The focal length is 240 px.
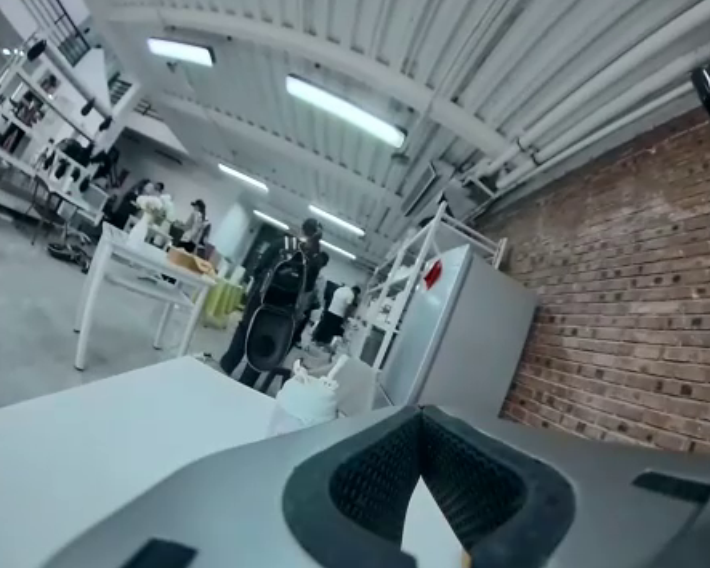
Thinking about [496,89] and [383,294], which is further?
[383,294]

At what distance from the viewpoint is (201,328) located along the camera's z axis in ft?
9.924

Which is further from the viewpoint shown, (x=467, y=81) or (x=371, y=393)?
(x=467, y=81)

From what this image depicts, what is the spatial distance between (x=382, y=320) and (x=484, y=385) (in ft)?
3.748

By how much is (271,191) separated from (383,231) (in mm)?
2406

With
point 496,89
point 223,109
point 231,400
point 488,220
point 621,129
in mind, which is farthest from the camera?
point 223,109

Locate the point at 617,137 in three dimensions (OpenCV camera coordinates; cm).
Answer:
(153.7, -95.2, 79.2)

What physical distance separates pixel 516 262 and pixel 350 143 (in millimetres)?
2622

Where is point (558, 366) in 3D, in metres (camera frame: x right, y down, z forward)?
(0.948, 0.408, 0.858)

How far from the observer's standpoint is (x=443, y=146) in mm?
2271

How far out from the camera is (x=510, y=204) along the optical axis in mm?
1968

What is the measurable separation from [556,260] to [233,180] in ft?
19.147

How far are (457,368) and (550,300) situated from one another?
2.282ft

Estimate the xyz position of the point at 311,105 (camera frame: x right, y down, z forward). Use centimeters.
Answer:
(-61.9, -213.8, 262.4)

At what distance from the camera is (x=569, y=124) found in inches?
44.95

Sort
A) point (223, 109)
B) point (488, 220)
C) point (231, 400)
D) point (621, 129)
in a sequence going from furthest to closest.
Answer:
point (223, 109) > point (488, 220) > point (621, 129) > point (231, 400)

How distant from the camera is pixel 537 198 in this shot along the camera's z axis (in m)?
1.557

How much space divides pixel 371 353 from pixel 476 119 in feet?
7.684

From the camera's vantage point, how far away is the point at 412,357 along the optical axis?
113.7 cm

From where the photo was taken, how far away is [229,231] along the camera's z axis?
4980 mm

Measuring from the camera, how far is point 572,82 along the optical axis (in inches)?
36.28

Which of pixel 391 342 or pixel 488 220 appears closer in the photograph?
pixel 391 342

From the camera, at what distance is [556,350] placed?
35.74 inches
